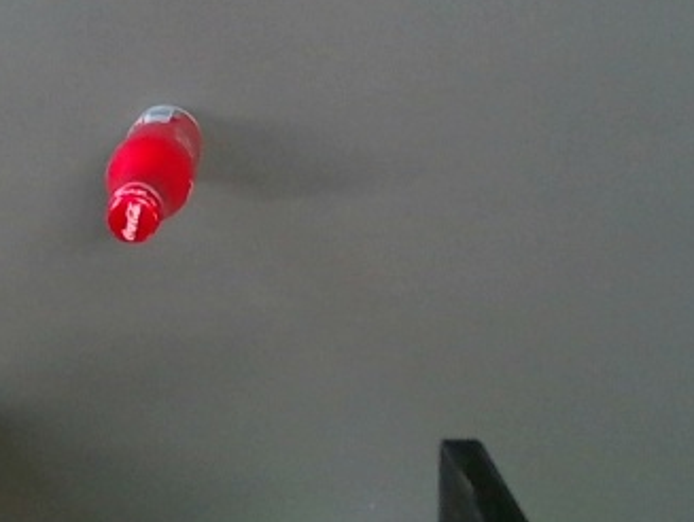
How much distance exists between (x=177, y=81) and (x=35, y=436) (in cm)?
30.6

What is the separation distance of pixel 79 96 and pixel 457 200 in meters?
0.287

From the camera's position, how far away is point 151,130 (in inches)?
20.36

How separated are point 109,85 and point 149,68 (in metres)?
0.031

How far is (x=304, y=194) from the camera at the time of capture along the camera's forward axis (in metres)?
0.604

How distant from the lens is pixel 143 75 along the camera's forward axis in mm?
557

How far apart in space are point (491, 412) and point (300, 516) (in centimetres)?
17.8

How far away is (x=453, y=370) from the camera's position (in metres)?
0.670

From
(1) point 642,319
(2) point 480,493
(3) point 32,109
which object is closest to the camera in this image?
(2) point 480,493

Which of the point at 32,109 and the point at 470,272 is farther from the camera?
the point at 470,272

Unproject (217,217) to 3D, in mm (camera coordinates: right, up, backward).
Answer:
(-96, 32, -600)

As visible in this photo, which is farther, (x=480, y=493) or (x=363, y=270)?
(x=363, y=270)

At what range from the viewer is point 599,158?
62.6 cm

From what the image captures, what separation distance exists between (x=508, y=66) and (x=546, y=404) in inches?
10.79

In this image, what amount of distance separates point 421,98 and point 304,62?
8.8cm

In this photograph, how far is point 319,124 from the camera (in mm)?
587

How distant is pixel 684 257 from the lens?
2.177ft

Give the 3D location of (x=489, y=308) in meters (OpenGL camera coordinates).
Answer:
(0.107, -0.035, -0.656)

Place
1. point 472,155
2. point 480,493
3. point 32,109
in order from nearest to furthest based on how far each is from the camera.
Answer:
point 480,493, point 32,109, point 472,155

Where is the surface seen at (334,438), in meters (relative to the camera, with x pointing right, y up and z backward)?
(-0.012, -0.141, -0.677)

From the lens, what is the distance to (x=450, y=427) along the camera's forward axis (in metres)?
0.688

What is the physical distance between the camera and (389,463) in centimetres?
69.2
